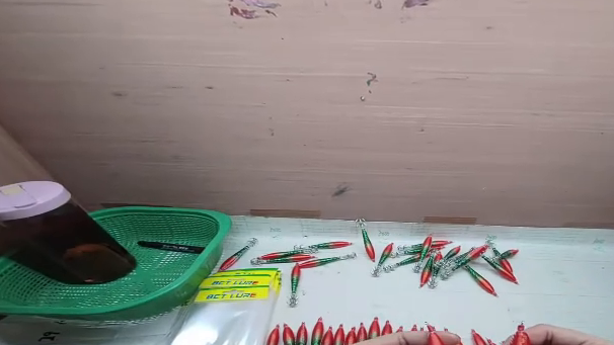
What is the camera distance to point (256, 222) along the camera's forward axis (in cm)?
62.7

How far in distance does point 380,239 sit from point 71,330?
0.482 m

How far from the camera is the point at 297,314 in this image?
424 millimetres

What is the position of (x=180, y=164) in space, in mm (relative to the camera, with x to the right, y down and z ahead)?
(-185, -7, 572)

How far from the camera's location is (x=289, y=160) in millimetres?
519

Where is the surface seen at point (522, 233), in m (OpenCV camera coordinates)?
(0.384, 0.132, 0.496)

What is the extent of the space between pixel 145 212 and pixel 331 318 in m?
0.404

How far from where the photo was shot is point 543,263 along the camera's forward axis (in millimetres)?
444

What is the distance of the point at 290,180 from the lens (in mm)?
545

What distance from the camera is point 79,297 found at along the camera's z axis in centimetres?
53.4

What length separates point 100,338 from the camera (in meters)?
0.447

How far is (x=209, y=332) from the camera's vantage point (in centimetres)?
39.2

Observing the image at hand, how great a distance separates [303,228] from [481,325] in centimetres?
37.8

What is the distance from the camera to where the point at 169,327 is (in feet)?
1.454

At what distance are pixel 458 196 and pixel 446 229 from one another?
0.298 feet

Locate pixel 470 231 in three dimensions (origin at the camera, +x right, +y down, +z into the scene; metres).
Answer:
(0.289, 0.131, 0.514)

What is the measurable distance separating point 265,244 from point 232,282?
0.125 metres
